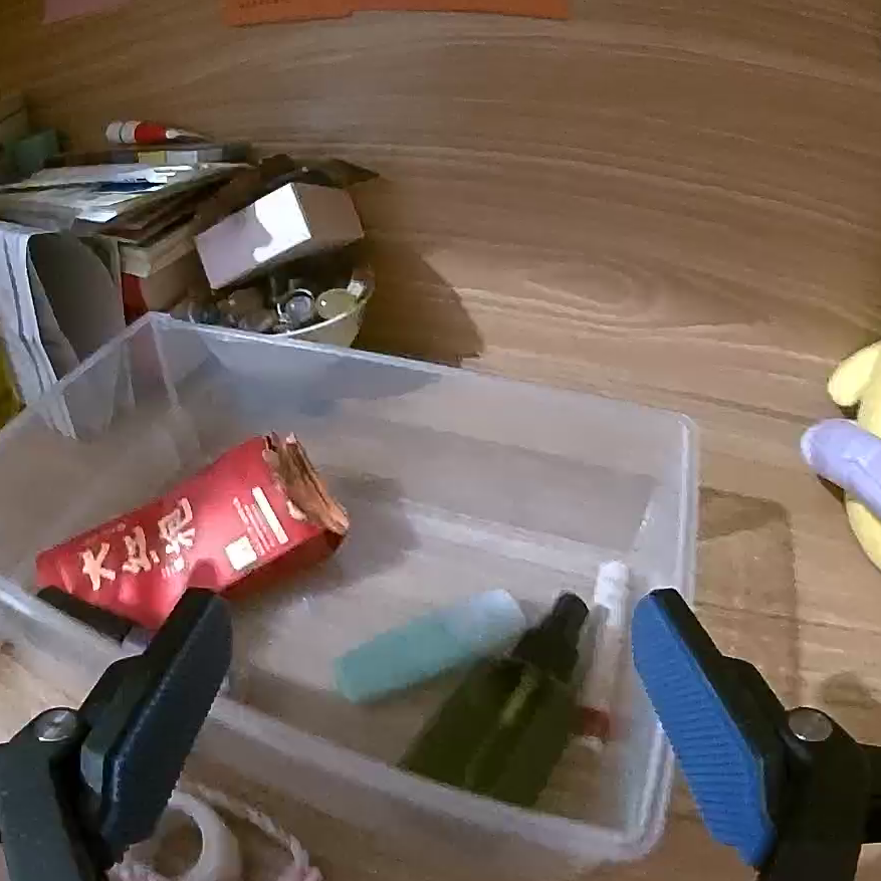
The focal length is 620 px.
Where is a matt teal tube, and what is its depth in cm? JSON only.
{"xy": [428, 658], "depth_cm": 20.9}
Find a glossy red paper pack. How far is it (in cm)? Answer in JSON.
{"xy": [199, 535], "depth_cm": 24.0}
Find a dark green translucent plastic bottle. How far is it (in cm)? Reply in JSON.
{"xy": [498, 726], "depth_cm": 17.8}
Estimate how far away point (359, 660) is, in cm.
21.1
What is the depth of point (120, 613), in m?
0.215
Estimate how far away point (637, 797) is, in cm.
11.8
